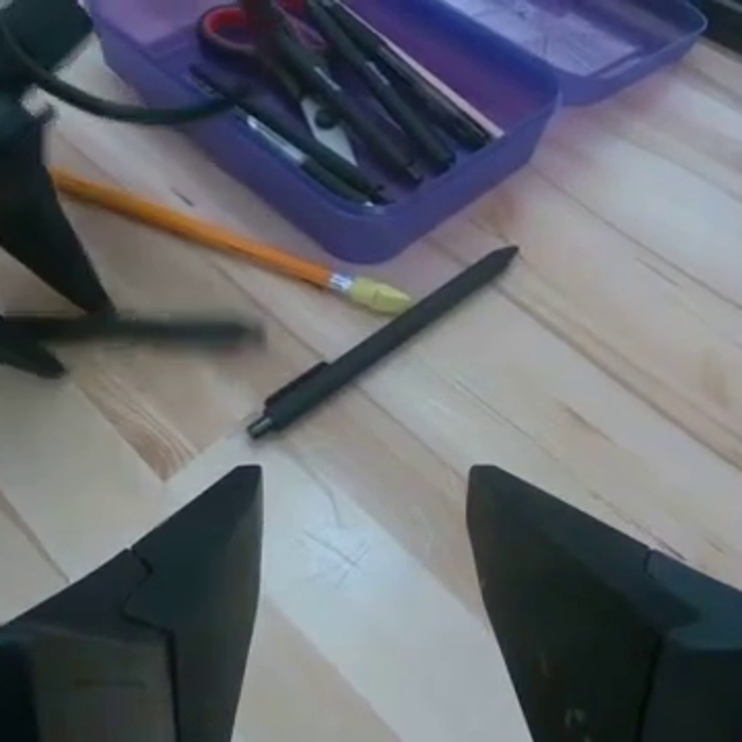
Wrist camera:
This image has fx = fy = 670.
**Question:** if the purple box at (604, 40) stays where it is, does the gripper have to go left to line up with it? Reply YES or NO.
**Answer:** NO

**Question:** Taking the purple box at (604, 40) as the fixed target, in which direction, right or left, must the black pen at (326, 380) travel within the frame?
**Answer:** right

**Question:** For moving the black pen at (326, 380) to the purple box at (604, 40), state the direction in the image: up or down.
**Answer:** up

